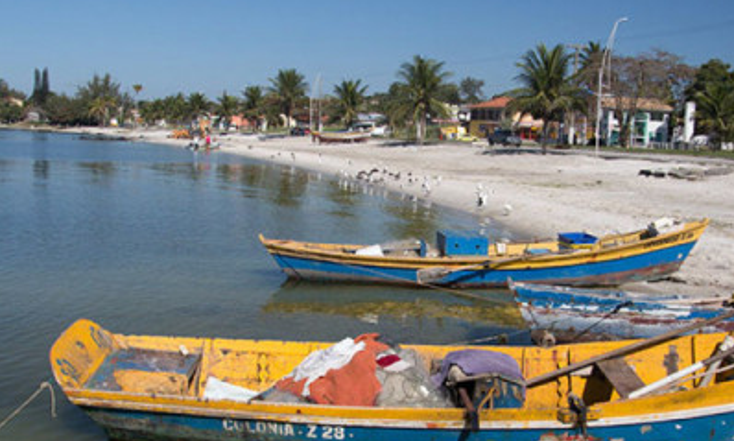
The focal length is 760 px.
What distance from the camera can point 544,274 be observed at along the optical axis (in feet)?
61.3

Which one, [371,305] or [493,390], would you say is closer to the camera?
[493,390]

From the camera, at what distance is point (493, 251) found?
19618mm

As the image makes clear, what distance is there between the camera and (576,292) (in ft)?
45.4

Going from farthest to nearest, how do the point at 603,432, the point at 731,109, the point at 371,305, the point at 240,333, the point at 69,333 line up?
the point at 731,109, the point at 371,305, the point at 240,333, the point at 69,333, the point at 603,432

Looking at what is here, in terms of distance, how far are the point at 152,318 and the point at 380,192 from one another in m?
29.1

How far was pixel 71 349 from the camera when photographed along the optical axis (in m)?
10.2

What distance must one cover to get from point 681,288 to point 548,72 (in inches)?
1679

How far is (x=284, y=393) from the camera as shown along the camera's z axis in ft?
31.5

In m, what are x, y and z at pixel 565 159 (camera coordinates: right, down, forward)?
(13.14, -4.00, 50.18)

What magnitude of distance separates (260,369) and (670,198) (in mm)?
25966

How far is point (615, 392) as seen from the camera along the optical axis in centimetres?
973

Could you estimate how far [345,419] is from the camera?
29.4 feet

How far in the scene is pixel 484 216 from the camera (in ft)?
108

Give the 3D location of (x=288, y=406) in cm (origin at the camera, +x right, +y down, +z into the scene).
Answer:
(-92, 221, 899)

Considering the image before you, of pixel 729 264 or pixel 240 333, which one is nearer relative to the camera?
pixel 240 333

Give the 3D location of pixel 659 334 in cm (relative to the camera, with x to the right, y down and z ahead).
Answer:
(413, 162, 1061)

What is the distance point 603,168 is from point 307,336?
3120 centimetres

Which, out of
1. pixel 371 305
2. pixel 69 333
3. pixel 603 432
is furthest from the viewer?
pixel 371 305

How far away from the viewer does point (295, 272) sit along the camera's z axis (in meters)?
20.4

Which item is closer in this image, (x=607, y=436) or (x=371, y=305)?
(x=607, y=436)

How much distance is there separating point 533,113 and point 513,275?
43.8 meters

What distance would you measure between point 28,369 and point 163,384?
14.2 ft
